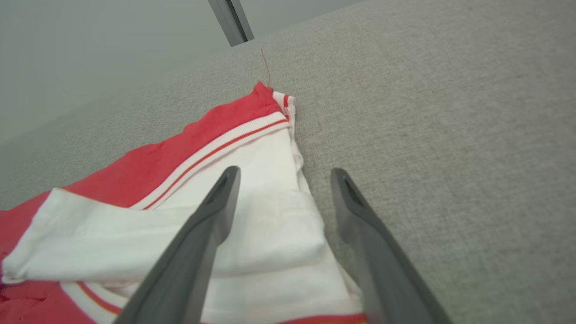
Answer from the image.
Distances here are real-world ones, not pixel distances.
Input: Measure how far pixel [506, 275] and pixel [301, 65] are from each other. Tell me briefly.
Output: Roughly 19.2cm.
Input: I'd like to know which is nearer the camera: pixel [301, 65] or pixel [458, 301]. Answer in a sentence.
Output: It looks like pixel [458, 301] is nearer.
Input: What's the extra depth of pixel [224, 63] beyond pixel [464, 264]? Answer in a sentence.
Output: It's 17.8cm farther away.
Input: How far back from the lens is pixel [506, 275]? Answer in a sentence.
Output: I'd estimate 8.3cm.
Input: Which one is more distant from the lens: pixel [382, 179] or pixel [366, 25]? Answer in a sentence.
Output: That would be pixel [366, 25].
